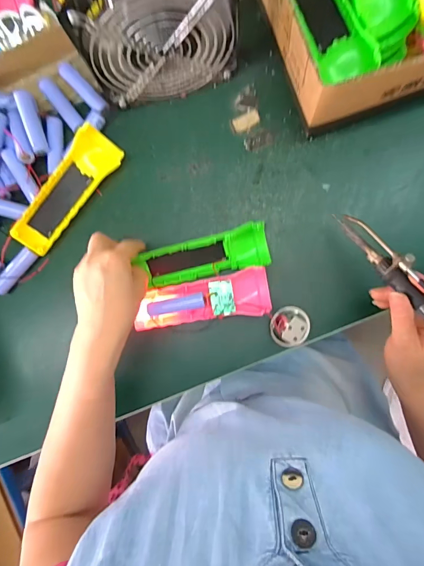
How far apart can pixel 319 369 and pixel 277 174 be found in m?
0.234

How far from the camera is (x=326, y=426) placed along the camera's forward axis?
26.5 cm

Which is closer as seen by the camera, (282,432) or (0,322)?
(282,432)

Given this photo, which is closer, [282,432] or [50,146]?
[282,432]

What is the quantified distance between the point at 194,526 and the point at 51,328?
327 millimetres

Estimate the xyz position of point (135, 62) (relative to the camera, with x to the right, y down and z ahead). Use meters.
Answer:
(-0.074, -0.213, 0.351)

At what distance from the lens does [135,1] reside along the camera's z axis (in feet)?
1.033

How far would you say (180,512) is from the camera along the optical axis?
0.227 m

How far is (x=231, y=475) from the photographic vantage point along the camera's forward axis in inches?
9.39

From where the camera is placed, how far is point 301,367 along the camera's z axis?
428 mm

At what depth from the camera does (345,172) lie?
0.407 meters

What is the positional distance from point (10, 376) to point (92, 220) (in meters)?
0.227

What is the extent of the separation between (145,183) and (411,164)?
0.302m

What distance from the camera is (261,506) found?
222 millimetres

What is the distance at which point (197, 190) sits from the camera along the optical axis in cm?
42.1

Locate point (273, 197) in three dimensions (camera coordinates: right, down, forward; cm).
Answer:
(7.0, -9.8, 41.2)

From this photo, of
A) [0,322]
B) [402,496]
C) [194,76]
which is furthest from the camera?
[0,322]

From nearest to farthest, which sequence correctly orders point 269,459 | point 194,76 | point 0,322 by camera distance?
point 269,459
point 194,76
point 0,322

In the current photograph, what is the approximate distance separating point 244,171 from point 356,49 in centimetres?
15.0

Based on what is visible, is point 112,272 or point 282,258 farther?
point 282,258

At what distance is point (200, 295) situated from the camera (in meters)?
0.383

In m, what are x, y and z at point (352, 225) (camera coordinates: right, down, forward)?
(0.140, -0.057, 0.357)

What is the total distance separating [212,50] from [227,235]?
0.181 metres
